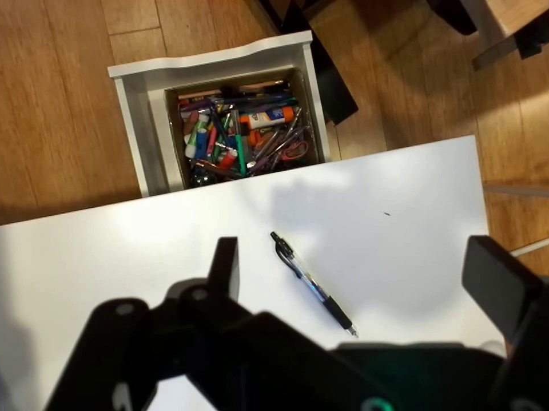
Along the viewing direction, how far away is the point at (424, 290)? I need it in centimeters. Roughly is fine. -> 45
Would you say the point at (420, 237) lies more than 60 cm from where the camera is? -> no
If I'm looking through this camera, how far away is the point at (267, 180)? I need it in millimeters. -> 424
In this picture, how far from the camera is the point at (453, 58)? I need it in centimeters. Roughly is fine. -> 118
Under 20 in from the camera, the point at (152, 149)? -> no
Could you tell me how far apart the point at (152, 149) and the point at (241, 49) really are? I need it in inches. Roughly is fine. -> 9
